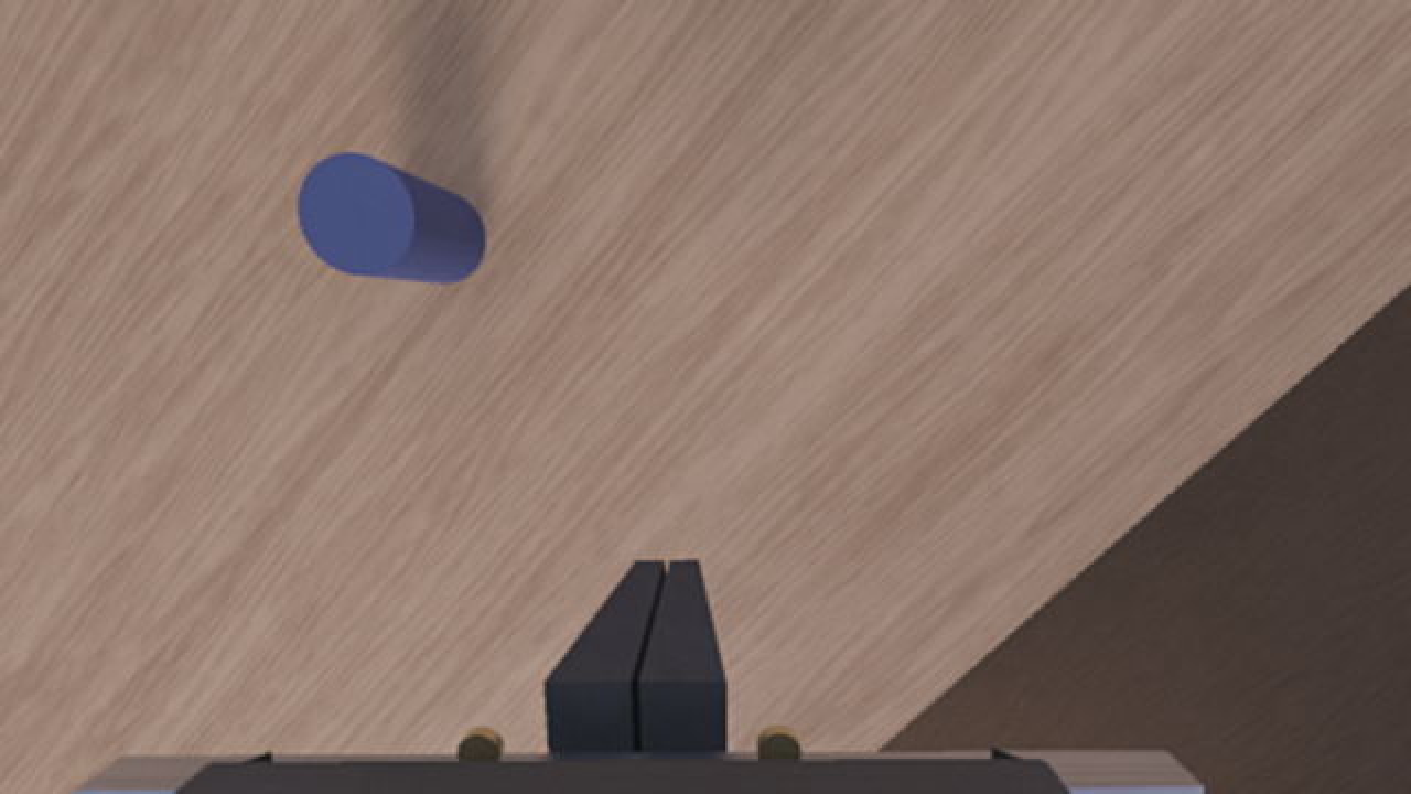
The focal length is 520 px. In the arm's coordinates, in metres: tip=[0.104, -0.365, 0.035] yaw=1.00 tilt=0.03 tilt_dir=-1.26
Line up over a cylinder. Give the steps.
Cylinder: pixel (389, 221)
Where the gripper would land: (687, 492)
Offset right in the picture ~ -0.067 m
Offset up in the picture ~ 0.080 m
Picture right, in the arm's axes = (cos(yaw), sin(yaw)) = (cos(1.00), sin(1.00)) = (0.540, 0.841)
Picture up, in the arm's axes = (-sin(yaw), cos(yaw)) = (-0.841, 0.540)
Move = offset right * picture right + offset up * picture up = -0.067 * (0.540, 0.841) + 0.080 * (-0.841, 0.540) = (-0.103, -0.013) m
Target = tip + move = (0.104, -0.365) + (-0.103, -0.013) = (0.001, -0.378) m
Distance to move = sqrt((-0.103)**2 + (-0.013)**2) = 0.104 m
Lined up to begin with (within 0.02 m)? 0.104 >= 0.02, so no
